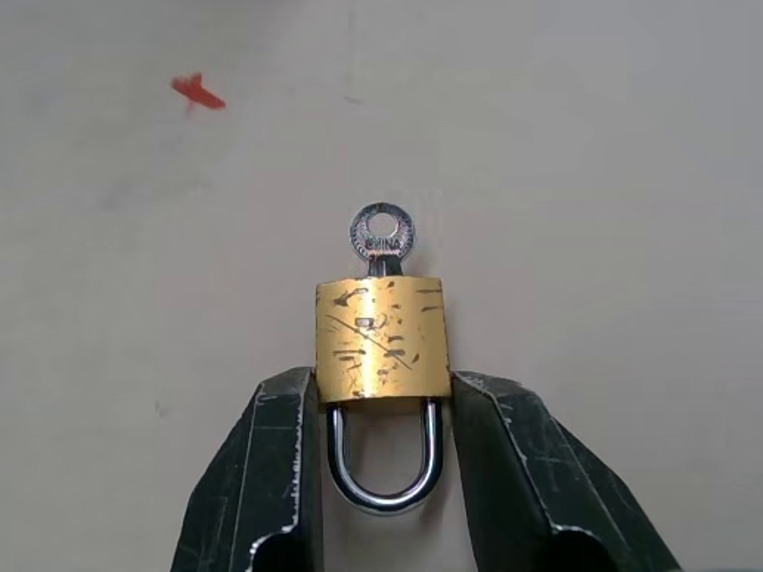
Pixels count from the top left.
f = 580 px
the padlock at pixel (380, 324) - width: 23 millimetres
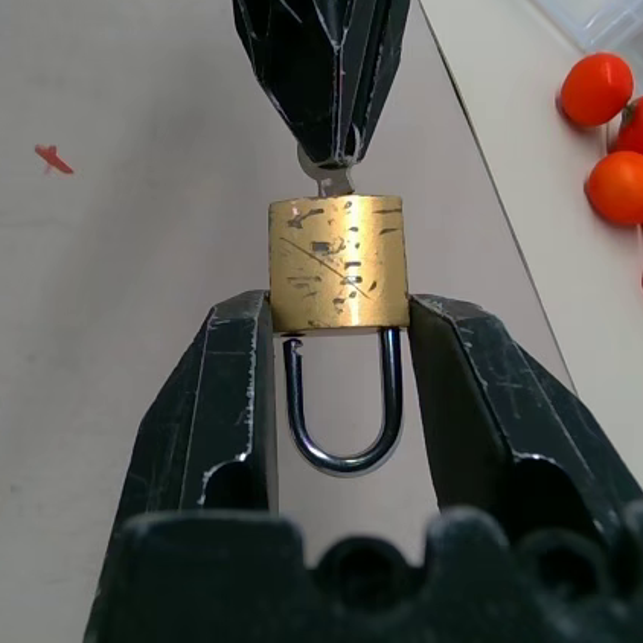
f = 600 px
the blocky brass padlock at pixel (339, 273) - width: 24 millimetres
